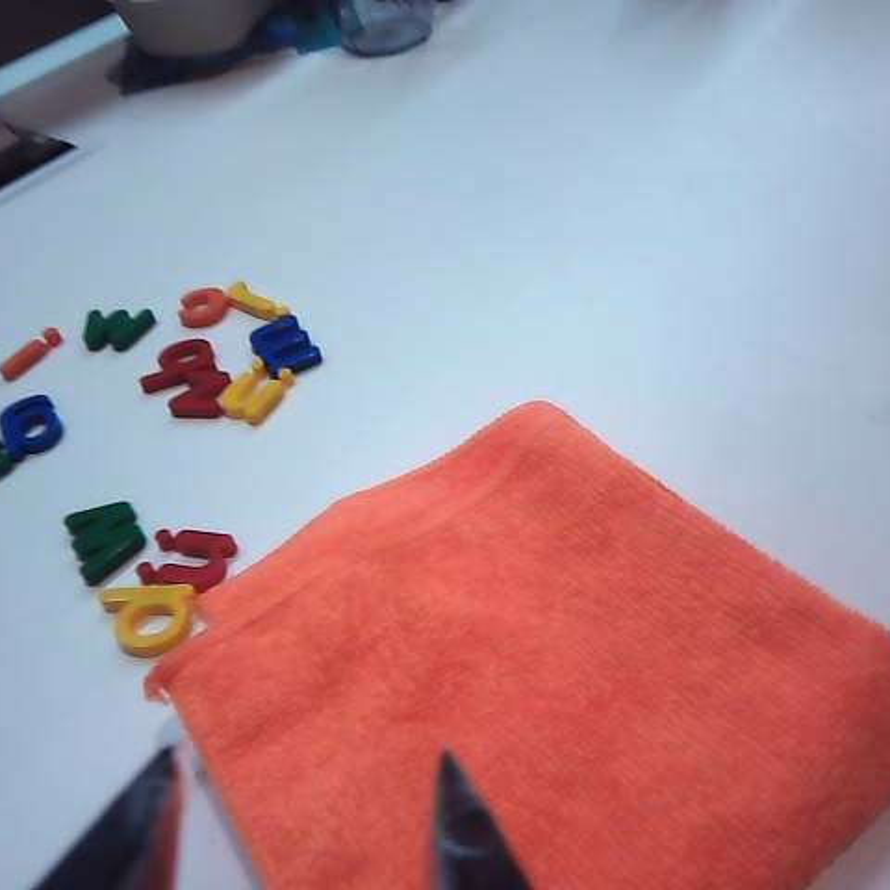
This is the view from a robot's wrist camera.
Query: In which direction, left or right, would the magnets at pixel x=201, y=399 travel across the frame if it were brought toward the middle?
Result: right
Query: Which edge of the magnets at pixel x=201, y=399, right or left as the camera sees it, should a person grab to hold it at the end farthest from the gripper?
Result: left
